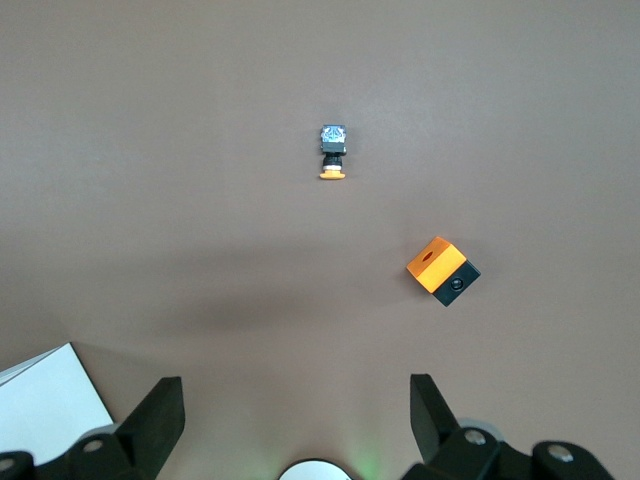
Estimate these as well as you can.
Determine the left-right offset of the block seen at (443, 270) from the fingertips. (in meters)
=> Roughly 0.188 m right for the block seen at (443, 270).
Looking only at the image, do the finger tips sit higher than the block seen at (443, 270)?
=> No.
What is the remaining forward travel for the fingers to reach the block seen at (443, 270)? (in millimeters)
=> Something like 389 mm.
